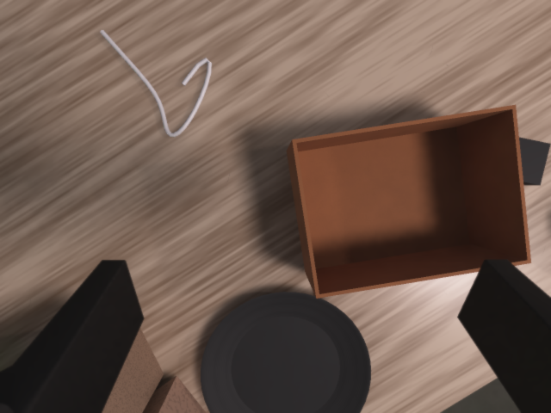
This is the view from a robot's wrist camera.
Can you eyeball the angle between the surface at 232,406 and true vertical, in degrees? 72°
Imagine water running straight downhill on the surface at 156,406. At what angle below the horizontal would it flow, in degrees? 90°
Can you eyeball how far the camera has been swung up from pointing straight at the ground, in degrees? 4°
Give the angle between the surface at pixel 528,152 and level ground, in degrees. 0°
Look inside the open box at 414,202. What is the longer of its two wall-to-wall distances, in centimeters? 15 cm
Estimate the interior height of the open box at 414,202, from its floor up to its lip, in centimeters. 6 cm
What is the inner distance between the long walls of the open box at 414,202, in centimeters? 11 cm
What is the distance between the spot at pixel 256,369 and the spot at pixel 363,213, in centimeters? 17 cm
